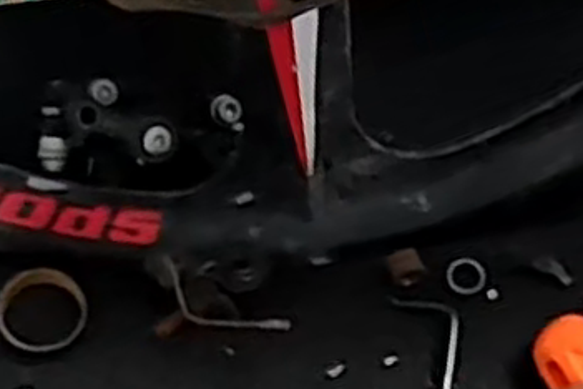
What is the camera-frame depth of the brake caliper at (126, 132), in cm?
40.4
